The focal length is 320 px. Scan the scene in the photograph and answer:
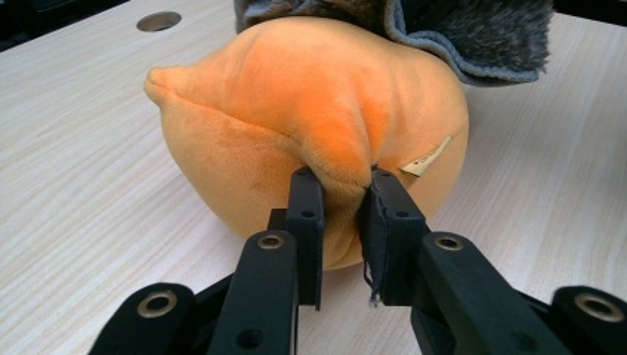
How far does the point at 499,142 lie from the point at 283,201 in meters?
0.18

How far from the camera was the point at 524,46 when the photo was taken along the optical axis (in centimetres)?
15.4

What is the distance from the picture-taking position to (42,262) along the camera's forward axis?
0.574ft

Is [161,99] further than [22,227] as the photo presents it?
No

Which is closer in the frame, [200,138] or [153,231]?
[200,138]

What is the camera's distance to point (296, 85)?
97mm

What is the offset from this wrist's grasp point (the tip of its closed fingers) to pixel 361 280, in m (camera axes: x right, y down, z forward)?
(0.014, 0.046, 0.049)

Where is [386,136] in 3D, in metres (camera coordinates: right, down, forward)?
(0.023, -0.012, 0.099)

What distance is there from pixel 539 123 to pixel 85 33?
1.473 ft

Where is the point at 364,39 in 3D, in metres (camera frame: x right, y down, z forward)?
(0.019, -0.049, 0.114)

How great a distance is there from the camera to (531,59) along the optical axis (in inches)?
6.13

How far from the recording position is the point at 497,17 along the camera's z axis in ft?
0.50

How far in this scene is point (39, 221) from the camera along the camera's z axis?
19.3 centimetres

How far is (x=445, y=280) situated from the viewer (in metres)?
0.06

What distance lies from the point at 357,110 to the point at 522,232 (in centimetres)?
13.9

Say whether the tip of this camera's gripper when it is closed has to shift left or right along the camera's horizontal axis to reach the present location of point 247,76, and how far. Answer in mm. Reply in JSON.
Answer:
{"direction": "left", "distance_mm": 31}

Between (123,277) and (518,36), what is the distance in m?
0.23

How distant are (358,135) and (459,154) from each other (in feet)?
0.20

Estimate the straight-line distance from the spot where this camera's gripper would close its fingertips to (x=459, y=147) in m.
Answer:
0.05

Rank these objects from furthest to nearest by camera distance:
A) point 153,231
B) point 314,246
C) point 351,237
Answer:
point 153,231 → point 351,237 → point 314,246

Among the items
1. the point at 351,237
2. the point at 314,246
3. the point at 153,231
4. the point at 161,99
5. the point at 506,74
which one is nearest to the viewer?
the point at 314,246

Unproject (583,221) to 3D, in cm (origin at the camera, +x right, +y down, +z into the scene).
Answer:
(15.2, 2.5, 17.8)

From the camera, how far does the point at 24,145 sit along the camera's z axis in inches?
9.31

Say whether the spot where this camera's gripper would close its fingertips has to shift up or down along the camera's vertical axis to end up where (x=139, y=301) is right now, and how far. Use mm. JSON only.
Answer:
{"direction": "down", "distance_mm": 16}

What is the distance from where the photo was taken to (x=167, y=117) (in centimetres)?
11.8

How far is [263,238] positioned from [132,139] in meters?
0.21

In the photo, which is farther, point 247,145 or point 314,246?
point 247,145
